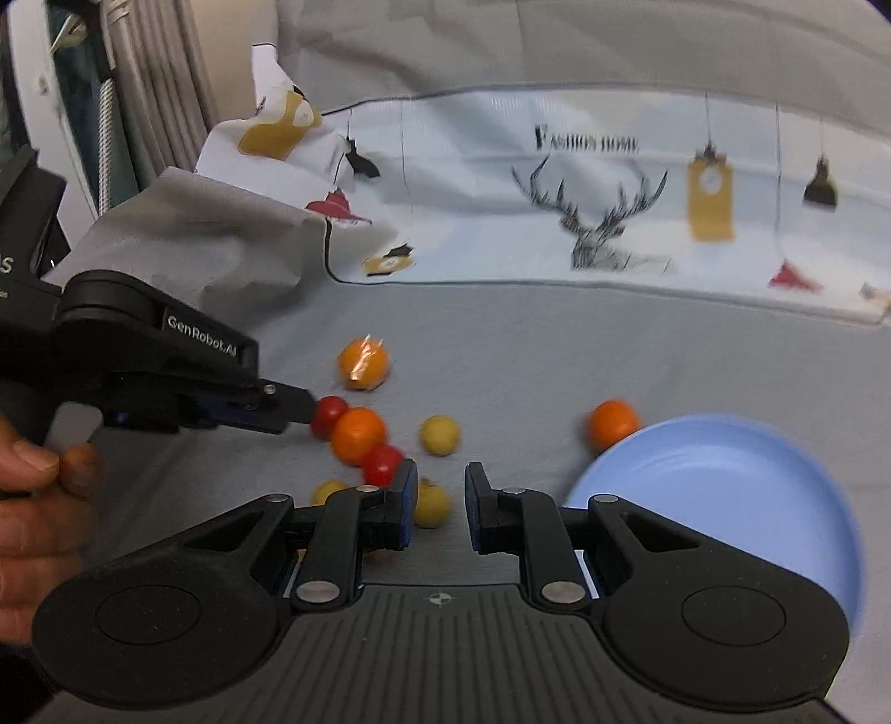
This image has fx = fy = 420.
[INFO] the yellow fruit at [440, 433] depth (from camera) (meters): 0.27
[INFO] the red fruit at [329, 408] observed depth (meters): 0.28
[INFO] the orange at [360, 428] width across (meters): 0.04
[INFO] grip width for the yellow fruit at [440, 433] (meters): 0.03
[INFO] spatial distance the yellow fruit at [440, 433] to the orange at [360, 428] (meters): 0.05
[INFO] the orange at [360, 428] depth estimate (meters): 0.26
